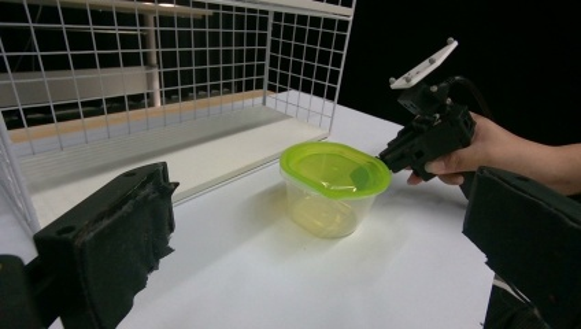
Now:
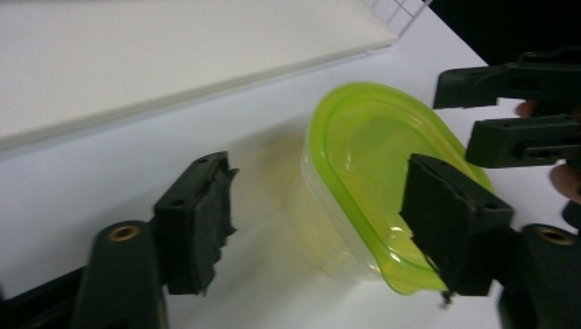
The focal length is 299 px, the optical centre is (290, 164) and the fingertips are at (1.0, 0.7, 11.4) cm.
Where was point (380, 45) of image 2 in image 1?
[317, 139]
